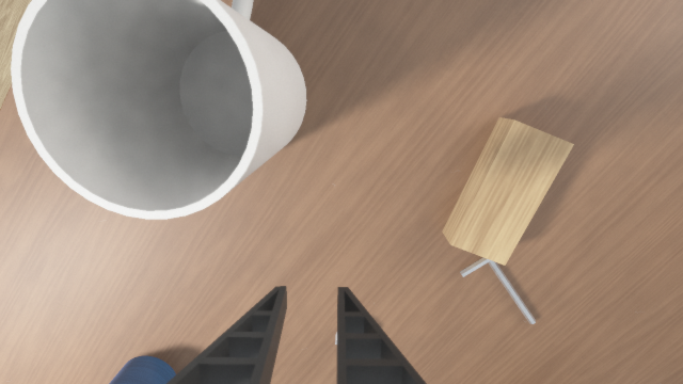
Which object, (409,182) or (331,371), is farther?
(331,371)

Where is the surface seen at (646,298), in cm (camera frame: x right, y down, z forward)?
(21.1, 7.4, 24.9)

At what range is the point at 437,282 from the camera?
251mm

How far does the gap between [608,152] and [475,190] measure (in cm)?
9.0

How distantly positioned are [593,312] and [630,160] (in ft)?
0.355

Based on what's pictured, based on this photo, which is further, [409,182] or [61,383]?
[61,383]

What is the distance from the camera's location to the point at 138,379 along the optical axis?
0.830 feet

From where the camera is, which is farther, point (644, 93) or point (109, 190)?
point (644, 93)

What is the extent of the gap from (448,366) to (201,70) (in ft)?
0.873

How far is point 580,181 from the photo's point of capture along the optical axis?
22.9 centimetres

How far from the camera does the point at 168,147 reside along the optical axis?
7.27 inches

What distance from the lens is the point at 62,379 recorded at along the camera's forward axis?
0.283 m

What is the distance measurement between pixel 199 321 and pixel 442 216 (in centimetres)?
19.1

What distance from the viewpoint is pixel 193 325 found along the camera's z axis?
266 mm

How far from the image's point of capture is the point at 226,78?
214 mm

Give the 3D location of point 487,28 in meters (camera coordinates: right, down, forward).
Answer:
(0.083, -0.094, 0.206)

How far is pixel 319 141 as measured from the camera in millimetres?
227

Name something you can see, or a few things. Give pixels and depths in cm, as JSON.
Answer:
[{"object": "hex key", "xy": [504, 283], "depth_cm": 24.5}, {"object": "block", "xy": [505, 190], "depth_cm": 21.0}, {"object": "mug", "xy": [154, 98], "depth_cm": 18.9}]
